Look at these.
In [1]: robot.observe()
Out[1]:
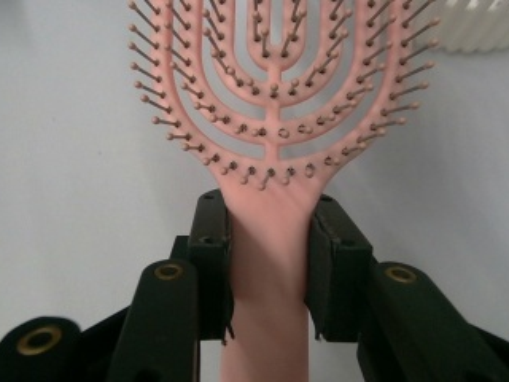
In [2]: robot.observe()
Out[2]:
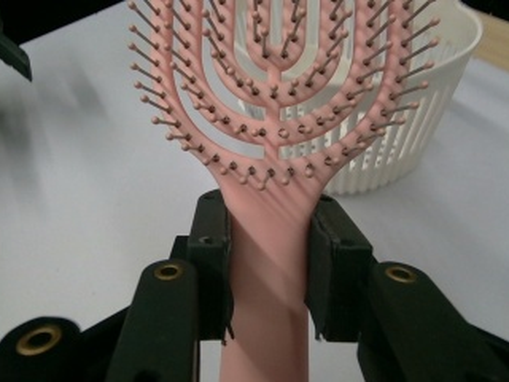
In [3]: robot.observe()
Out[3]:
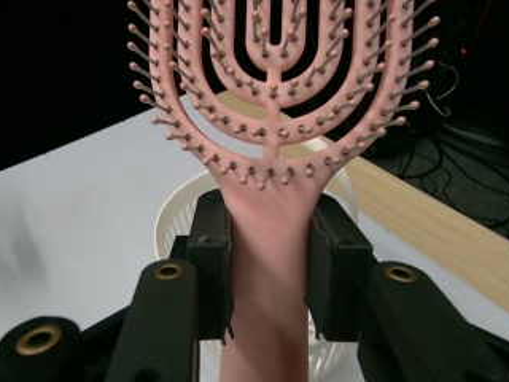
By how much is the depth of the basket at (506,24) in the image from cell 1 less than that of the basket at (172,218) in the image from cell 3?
11.3 centimeters
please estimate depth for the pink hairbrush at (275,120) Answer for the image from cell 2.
7.4 centimeters
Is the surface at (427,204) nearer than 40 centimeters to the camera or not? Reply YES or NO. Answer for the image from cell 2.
YES
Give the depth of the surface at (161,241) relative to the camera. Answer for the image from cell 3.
24.0 centimeters
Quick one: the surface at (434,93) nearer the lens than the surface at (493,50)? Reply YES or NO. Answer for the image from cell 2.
YES
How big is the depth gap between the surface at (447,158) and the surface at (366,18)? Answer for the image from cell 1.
8.7 centimeters
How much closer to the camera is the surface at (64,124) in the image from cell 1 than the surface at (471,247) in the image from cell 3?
17.2 centimeters
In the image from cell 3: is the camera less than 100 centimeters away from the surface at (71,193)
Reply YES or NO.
YES
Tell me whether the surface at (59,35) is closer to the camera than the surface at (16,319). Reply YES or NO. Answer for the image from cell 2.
NO
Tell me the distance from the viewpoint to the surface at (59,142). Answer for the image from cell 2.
32.6 centimeters
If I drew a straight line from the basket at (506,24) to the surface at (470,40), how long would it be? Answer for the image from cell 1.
1.4 centimeters
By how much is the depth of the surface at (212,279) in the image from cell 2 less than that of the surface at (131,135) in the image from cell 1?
11.5 centimeters
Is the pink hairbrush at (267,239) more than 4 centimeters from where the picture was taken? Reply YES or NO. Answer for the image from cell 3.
YES
